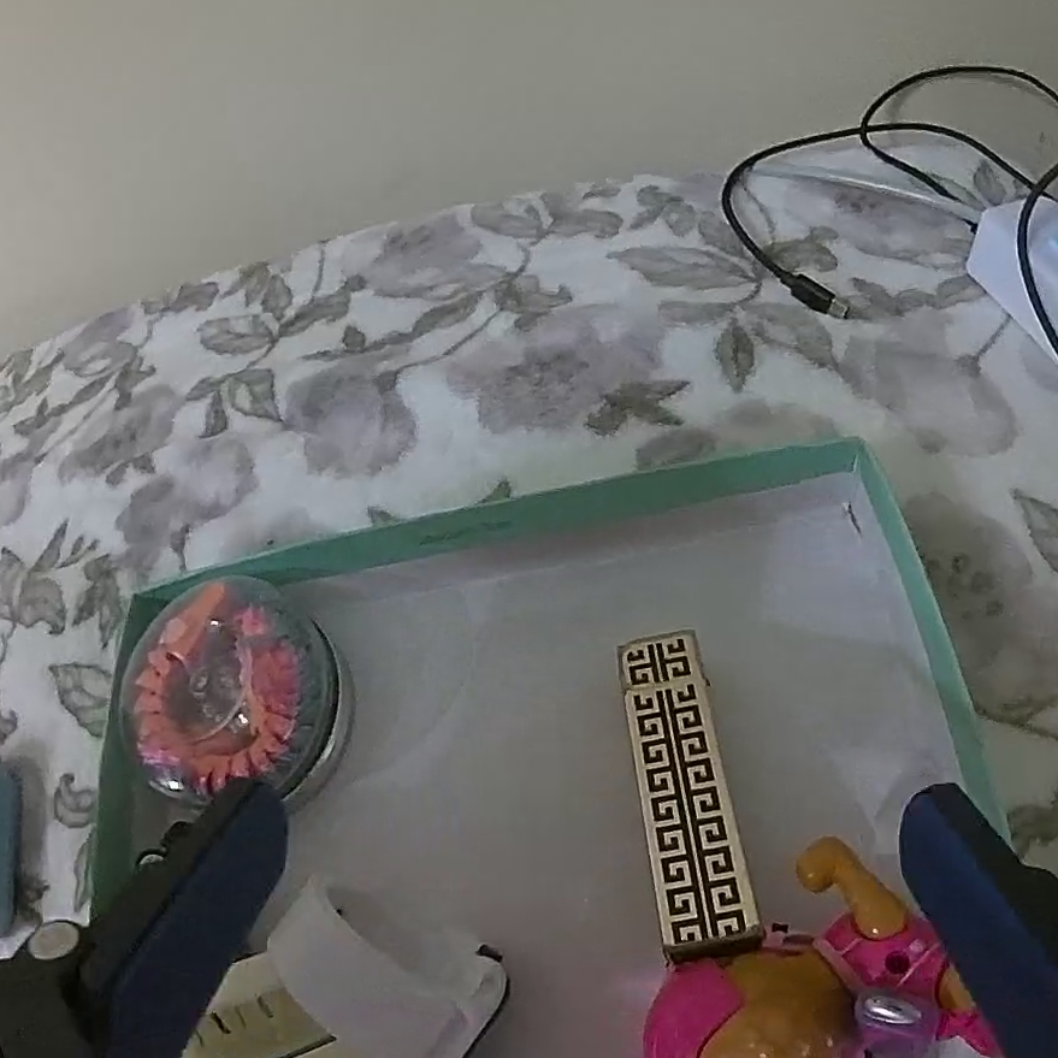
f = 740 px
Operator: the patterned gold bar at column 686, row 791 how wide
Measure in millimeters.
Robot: Best guess: 19 mm.
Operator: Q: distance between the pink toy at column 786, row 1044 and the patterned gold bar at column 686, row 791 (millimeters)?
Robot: They're about 63 mm apart.
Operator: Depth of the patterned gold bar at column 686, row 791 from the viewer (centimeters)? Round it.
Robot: Around 16 cm.
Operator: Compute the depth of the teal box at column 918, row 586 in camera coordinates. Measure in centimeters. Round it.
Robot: The teal box at column 918, row 586 sits about 17 cm away.
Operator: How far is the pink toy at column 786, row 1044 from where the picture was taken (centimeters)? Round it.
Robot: 11 cm from the camera.
